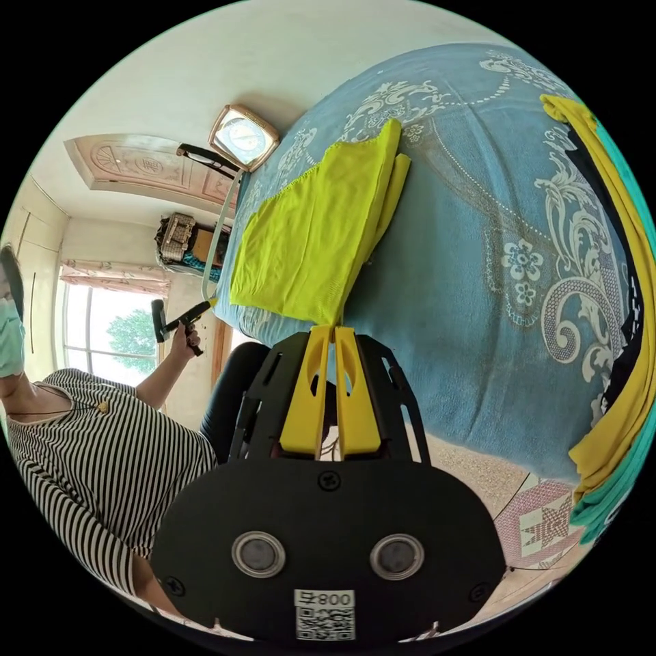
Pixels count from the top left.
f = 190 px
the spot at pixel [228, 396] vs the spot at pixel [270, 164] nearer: The spot at pixel [228, 396].
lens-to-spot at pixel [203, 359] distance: 98.1 inches.
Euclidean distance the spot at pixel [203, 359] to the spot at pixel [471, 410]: 123.5 inches.
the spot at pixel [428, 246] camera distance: 6.0 inches.
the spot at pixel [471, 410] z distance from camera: 4.4 inches.
